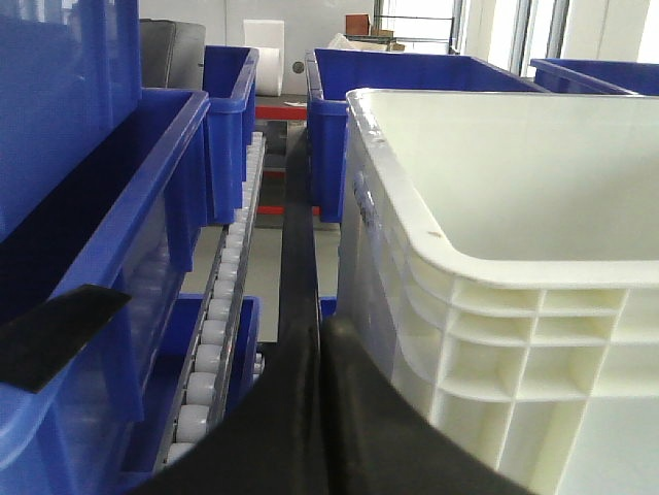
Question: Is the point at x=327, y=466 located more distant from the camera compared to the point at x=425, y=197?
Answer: no

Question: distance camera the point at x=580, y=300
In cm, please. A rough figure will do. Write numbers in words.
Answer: sixteen centimetres

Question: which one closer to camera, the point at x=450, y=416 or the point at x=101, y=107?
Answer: the point at x=450, y=416

